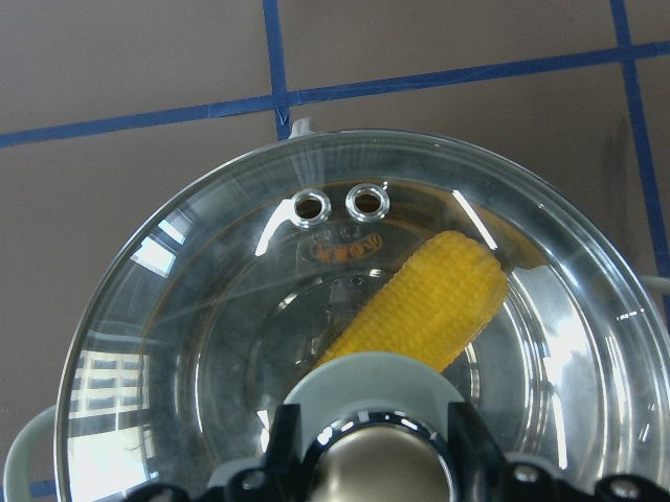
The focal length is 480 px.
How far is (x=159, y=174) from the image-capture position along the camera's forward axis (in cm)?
33.1

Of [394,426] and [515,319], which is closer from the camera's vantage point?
[394,426]

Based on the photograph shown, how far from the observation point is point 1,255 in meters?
0.329

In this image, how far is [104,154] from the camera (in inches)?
13.10

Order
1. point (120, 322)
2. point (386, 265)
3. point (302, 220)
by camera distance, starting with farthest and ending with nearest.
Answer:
point (386, 265)
point (302, 220)
point (120, 322)

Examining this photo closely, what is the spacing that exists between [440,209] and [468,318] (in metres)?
0.054

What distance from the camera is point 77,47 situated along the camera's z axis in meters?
0.338

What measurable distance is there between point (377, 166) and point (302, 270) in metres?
0.088

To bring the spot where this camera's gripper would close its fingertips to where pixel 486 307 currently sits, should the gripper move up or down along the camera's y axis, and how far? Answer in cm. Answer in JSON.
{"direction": "up", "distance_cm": 3.1}

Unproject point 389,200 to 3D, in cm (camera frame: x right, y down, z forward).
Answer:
(2.4, -2.4, 24.2)

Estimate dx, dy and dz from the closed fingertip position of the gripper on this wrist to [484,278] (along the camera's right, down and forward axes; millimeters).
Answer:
(57, -45, 71)

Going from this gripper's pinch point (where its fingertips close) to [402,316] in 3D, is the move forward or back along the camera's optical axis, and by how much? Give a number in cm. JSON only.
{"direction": "forward", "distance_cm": 7.2}

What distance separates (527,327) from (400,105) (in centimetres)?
17.3

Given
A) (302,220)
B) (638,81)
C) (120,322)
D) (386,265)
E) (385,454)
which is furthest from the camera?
(638,81)

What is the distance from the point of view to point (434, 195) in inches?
9.08

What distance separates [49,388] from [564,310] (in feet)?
1.054

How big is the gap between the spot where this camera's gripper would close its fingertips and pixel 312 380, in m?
0.026

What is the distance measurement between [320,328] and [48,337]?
187 millimetres

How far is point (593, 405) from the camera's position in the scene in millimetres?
214

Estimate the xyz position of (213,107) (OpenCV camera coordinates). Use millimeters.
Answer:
(-89, -97, 334)

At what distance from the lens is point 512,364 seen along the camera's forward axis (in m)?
0.260

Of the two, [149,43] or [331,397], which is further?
[149,43]

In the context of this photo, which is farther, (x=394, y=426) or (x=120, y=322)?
(x=120, y=322)

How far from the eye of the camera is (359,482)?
0.430 ft

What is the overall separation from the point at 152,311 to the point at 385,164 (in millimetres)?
126

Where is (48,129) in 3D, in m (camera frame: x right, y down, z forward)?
(-0.203, -0.083, 0.335)

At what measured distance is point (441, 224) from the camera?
0.790 ft
